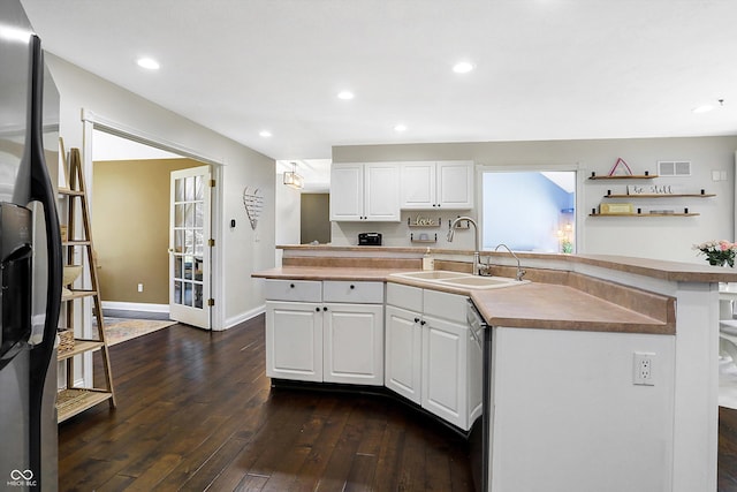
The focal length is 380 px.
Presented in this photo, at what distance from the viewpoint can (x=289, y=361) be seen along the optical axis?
2732 millimetres

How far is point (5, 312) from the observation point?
2.15 feet

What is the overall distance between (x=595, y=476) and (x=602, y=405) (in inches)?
9.3

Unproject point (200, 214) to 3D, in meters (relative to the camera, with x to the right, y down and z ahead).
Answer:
(-2.09, -0.39, 4.72)

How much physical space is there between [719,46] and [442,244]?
126 inches

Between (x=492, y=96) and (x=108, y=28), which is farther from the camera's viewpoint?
(x=492, y=96)

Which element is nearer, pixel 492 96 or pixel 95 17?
pixel 95 17

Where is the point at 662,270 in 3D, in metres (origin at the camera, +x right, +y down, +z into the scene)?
(0.97, 0.08, 1.25)

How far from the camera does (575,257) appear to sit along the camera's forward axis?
6.81 ft

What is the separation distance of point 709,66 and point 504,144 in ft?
7.69

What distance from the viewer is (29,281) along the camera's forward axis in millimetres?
739

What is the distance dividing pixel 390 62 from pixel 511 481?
2.52m

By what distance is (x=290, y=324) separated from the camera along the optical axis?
2.73 meters

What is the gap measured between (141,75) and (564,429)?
11.3 feet

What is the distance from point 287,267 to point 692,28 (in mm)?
3189

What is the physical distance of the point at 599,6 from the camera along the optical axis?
6.64 ft

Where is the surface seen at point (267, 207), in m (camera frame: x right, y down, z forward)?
(-1.52, -0.57, 5.73)

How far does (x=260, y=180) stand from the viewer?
555 centimetres

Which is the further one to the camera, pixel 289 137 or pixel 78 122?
pixel 289 137

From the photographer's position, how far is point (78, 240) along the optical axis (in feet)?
8.77

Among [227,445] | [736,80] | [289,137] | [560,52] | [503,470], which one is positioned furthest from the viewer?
[289,137]

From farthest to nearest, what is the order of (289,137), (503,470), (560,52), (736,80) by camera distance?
(289,137) → (736,80) → (560,52) → (503,470)

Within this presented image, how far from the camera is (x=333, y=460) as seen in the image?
75.5 inches
